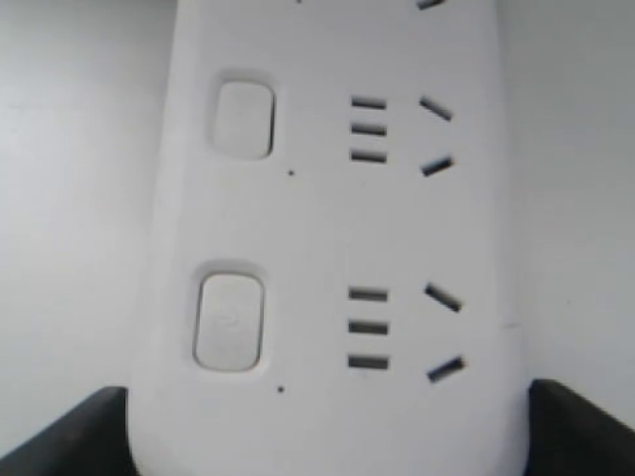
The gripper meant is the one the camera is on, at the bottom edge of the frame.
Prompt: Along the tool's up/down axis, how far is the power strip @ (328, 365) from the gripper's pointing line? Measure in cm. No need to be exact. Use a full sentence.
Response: In the eye-in-hand camera, the up/down gap between the gripper's aim and the power strip @ (328, 365) is 2 centimeters up.

